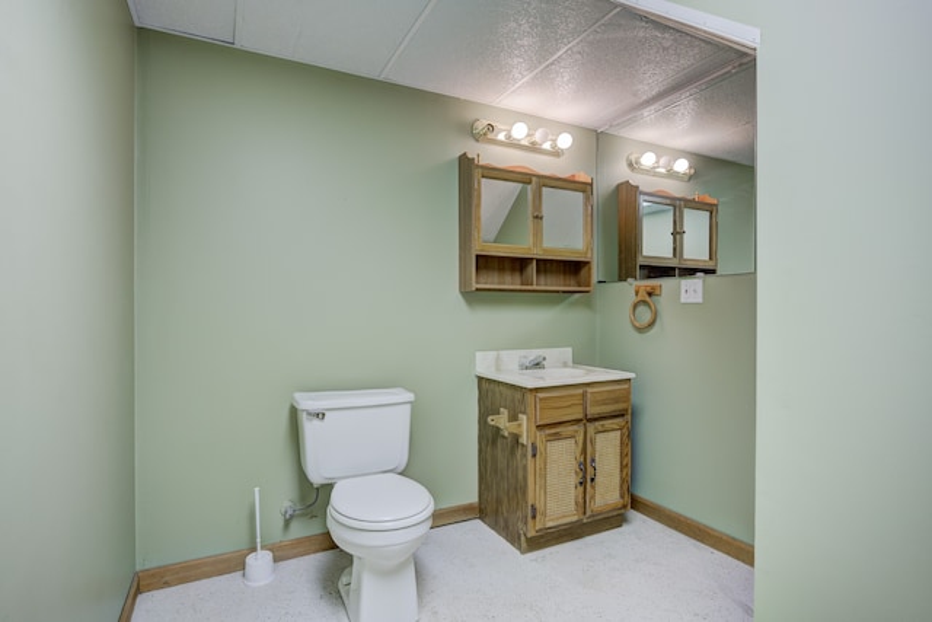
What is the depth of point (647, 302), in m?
2.600
